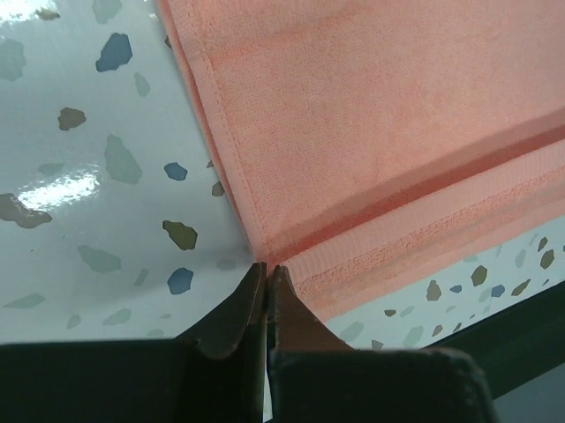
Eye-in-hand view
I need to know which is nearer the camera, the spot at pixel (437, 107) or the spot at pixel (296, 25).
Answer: the spot at pixel (296, 25)
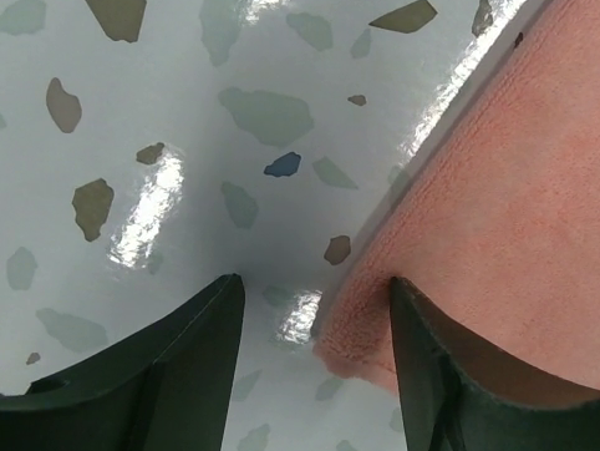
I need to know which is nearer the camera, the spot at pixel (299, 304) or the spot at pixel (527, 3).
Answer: the spot at pixel (527, 3)
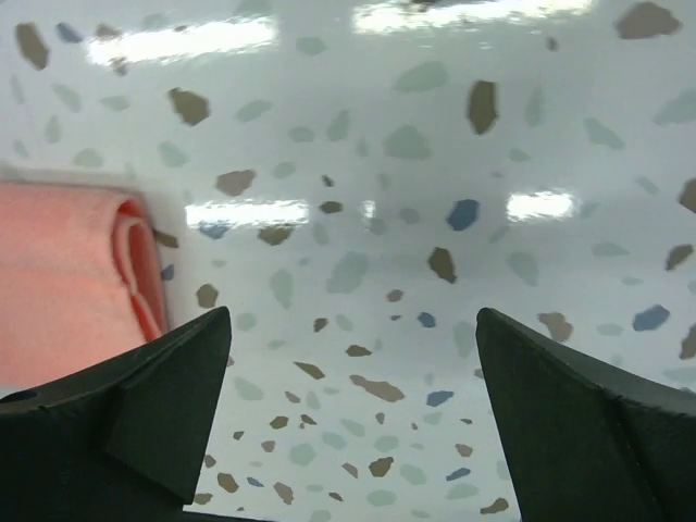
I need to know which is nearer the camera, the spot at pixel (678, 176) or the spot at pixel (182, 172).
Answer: the spot at pixel (678, 176)
